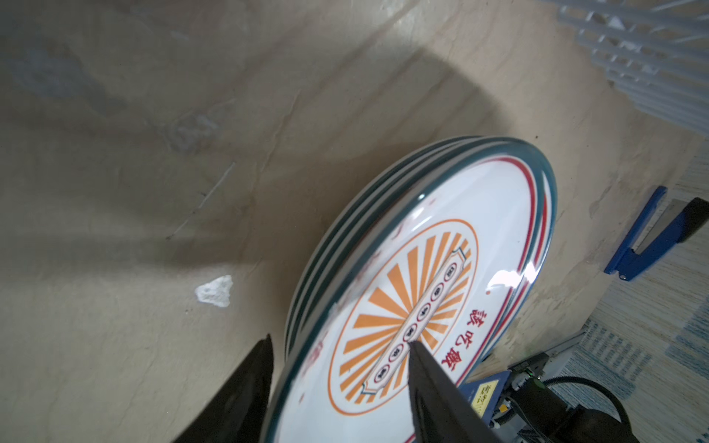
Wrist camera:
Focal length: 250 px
The range from the camera to the spot at column 188, row 43 is 8.2 centimetres.
Judging by eye, the spot at column 243, row 245 is 11.7 centimetres from the camera.
Of the spot at column 379, row 73 and the spot at column 185, row 121, the one sitting further away is the spot at column 379, row 73.
Relative to the camera, the spot at column 472, row 89 sits at a depth of 14.5 centimetres.
In this image, the depth of the spot at column 589, row 101 is roughly 20.8 centimetres.
The spot at column 180, row 129 appears at a camera distance of 9.0 centimetres.
